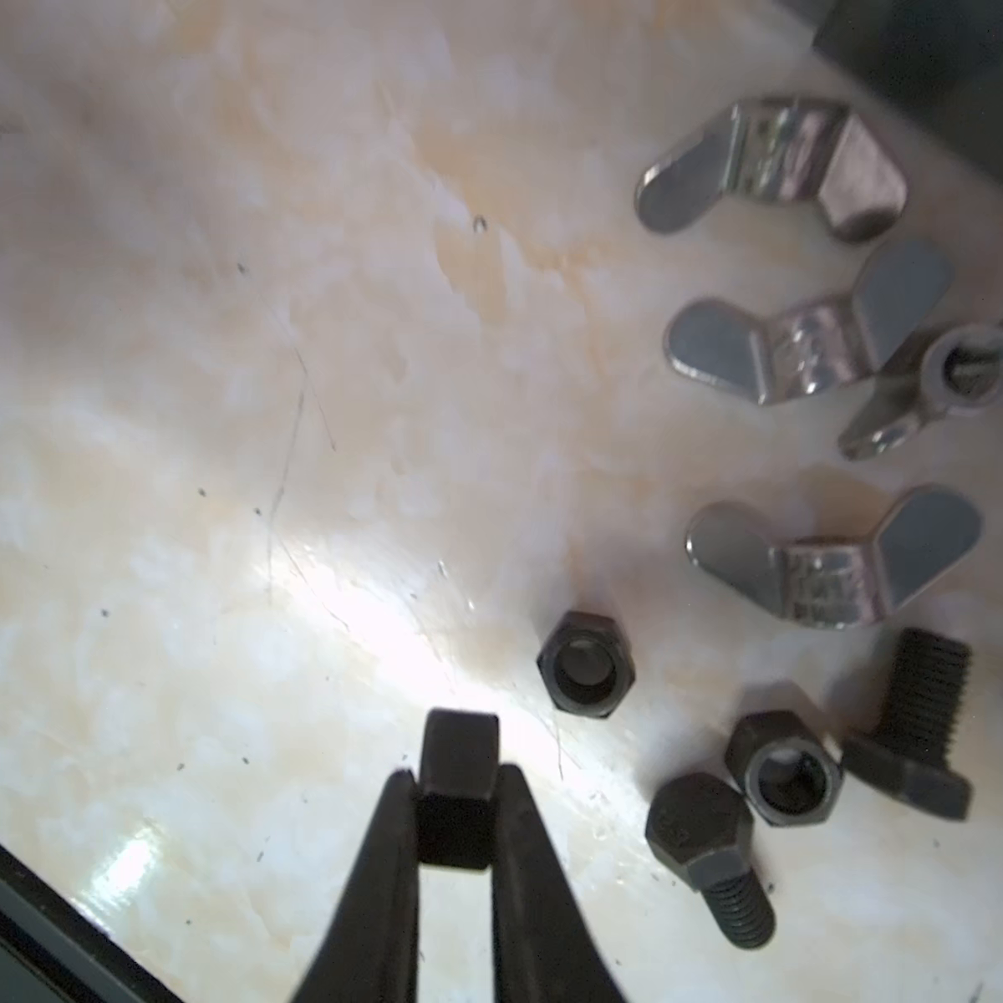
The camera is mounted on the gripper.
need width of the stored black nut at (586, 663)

Around 2.1 centimeters, I'd say.

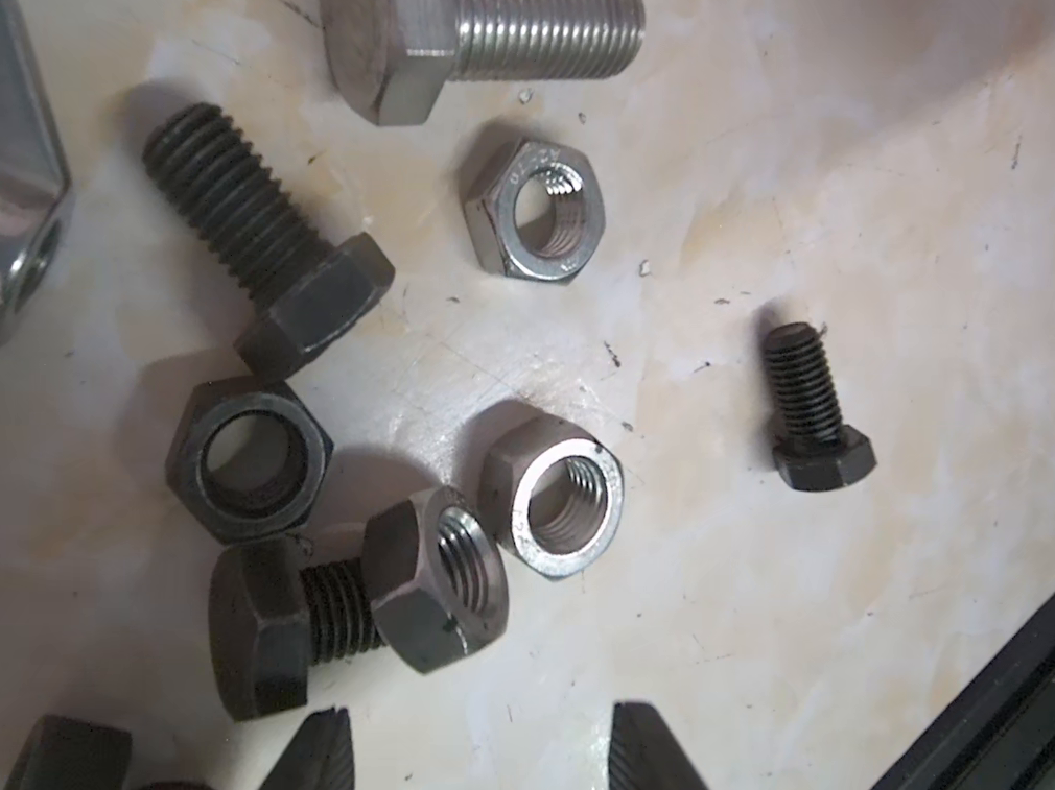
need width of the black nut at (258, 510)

Around 2.1 centimeters, I'd say.

